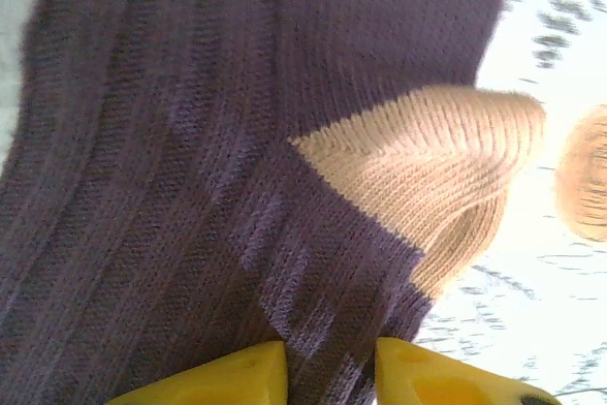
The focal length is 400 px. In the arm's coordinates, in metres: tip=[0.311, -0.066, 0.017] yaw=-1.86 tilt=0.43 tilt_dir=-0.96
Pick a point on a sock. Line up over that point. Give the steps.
Sock: pixel (259, 154)
Going straight down, the gripper lands at: (327, 358)
Error right in the picture: about -0.014 m
Error up in the picture: about 0.048 m
Picture right, in the arm's axes = (cos(yaw), sin(yaw)) = (cos(-1.86), sin(-1.86)) = (-0.285, -0.958)
Picture up, in the arm's axes = (-sin(yaw), cos(yaw)) = (0.958, -0.285)
Move = error right * picture right + error up * picture up = -0.014 * (-0.285, -0.958) + 0.048 * (0.958, -0.285) = (0.050, 0.000) m
Goal = tip + move = (0.311, -0.066) + (0.050, 0.000) = (0.361, -0.066) m
Distance to move = sqrt(0.050^2 + 0.000^2) = 0.050 m
Lined up already (within 0.02 m)? 0.050 >= 0.02, so no
